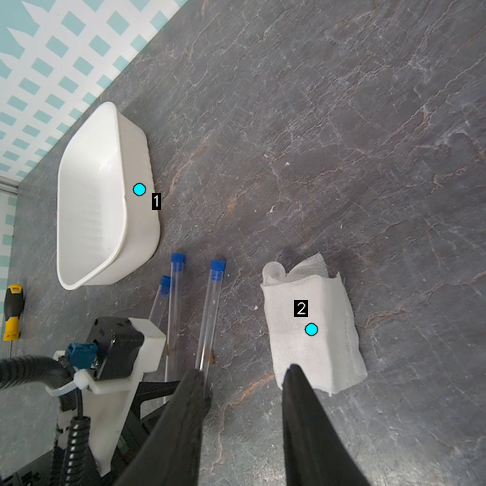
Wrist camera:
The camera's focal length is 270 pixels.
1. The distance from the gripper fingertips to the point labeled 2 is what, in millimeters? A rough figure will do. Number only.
121
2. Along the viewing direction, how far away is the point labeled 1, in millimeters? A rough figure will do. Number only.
360
